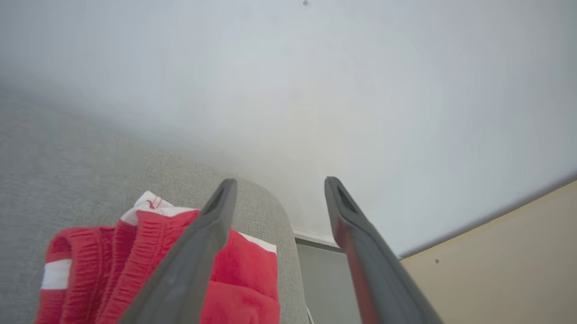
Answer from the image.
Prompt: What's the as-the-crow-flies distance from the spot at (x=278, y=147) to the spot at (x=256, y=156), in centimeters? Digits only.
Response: 4.7

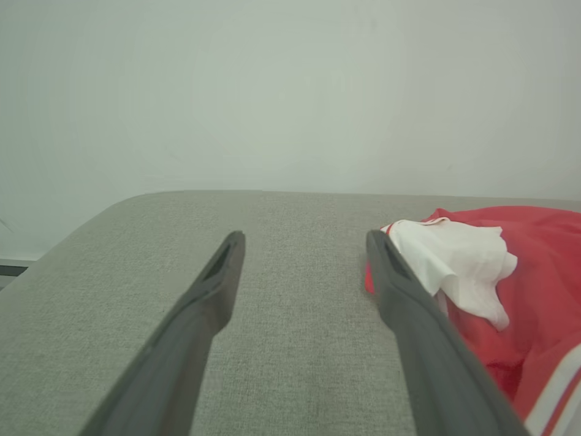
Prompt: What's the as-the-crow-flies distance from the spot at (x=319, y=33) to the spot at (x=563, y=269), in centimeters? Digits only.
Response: 50.9

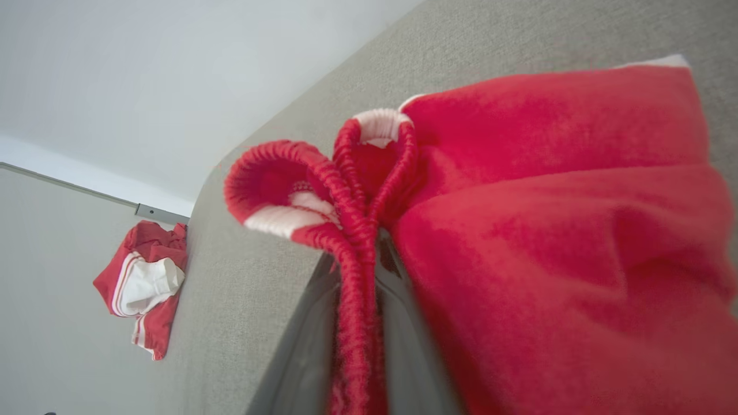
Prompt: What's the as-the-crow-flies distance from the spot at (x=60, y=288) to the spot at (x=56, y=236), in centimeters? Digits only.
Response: 16.1

